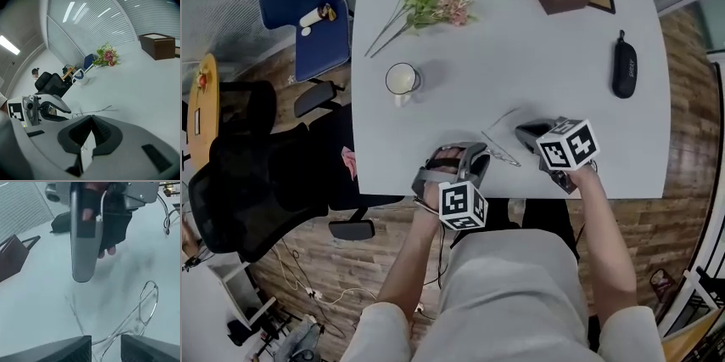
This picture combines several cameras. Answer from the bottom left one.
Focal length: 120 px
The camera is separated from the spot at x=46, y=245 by 478 mm.
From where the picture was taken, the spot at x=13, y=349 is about 205 mm away.
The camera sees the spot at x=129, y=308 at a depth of 172 mm.
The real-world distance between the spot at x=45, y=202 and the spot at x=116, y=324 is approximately 1465 mm.
